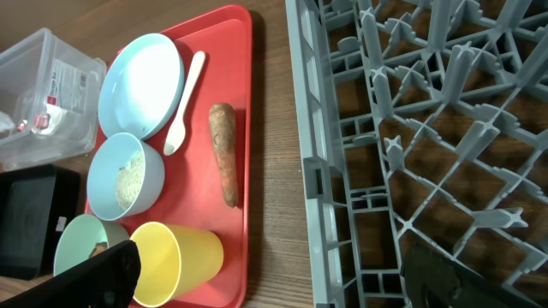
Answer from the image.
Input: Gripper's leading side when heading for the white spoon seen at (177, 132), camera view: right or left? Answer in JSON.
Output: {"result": "left"}
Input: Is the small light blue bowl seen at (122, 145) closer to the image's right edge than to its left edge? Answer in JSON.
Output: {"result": "no"}
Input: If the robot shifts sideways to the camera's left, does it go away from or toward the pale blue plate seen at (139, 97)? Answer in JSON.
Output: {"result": "toward"}
